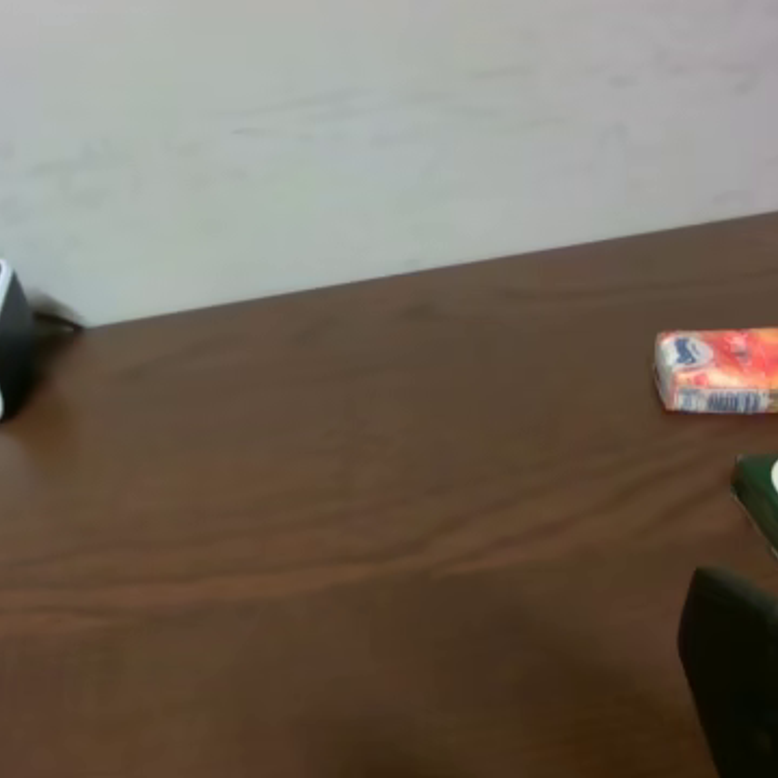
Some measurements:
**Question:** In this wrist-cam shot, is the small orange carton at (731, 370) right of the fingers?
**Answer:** Yes

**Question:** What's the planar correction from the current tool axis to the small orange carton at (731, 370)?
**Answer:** Right: 23.2 cm / down: 8.1 cm

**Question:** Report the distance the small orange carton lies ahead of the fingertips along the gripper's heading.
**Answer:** About 28.5 cm

